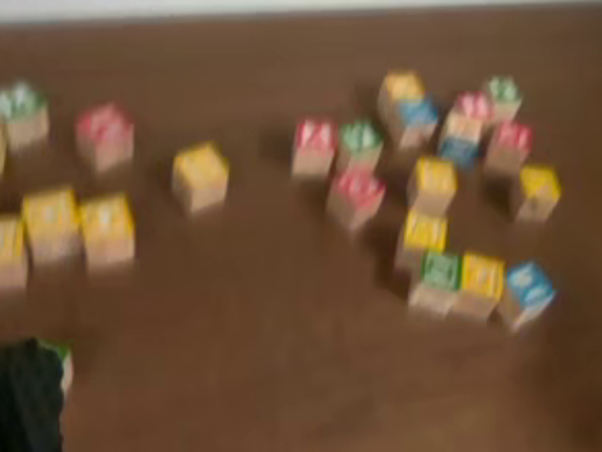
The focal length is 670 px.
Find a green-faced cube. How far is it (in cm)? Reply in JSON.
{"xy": [436, 285], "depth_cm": 47.1}
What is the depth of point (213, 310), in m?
0.447
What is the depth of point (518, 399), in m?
0.457
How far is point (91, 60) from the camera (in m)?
0.580
